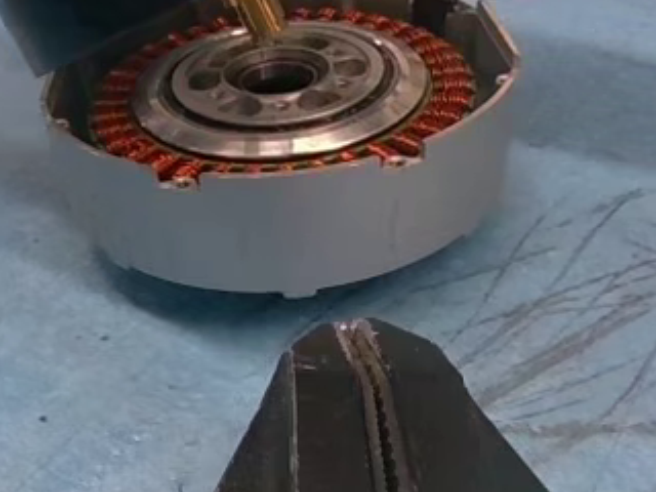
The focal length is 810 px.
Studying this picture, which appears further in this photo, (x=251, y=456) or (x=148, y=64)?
(x=148, y=64)

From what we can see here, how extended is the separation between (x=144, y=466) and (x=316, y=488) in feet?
0.23

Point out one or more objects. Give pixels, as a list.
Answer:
- copper-wound grey housing [288, 162]

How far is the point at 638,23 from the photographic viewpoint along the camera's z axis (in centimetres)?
25.0

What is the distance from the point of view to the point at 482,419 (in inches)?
3.15

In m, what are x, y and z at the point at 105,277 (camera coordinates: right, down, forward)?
(-0.046, 0.007, 0.166)

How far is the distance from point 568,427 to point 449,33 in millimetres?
96

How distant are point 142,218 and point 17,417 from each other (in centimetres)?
4.1

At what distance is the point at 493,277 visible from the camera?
163 mm

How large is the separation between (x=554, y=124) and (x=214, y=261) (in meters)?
0.10

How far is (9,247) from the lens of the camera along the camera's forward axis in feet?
0.57

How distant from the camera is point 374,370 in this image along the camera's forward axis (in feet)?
0.28

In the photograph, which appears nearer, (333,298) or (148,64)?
(333,298)

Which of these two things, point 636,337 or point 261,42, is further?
point 261,42

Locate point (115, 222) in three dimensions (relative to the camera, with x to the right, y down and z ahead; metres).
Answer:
(-0.039, -0.004, 0.147)

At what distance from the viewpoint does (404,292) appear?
16.0cm

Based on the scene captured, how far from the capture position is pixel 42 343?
5.95 inches

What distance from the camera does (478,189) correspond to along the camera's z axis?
15.6cm
